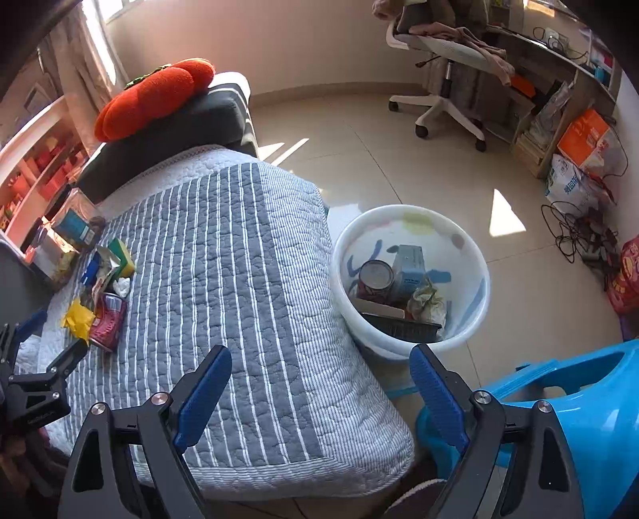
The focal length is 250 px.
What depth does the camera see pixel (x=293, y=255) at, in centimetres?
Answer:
The depth is 31.5 centimetres.
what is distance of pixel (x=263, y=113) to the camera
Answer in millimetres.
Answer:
Roughly 1154 millimetres from the viewpoint.
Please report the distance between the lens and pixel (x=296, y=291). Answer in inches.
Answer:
11.4 inches.
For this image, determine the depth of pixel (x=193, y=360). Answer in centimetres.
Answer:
Around 25.7 centimetres.
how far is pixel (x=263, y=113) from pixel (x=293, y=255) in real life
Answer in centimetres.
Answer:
Roughly 129.0 centimetres.
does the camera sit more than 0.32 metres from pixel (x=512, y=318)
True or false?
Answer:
True.
